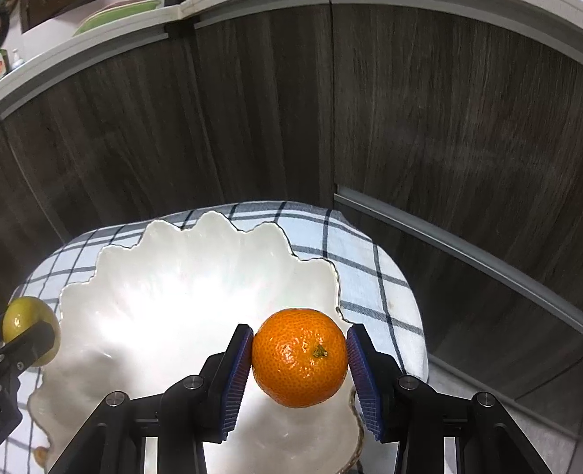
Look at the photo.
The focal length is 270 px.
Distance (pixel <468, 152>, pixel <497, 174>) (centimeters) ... 4.7
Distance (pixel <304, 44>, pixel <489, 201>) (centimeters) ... 34.0
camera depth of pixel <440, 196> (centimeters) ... 34.1
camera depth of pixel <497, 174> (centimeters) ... 26.0
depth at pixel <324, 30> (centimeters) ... 29.9
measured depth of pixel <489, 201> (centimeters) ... 28.9
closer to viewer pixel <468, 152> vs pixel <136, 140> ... pixel <468, 152>
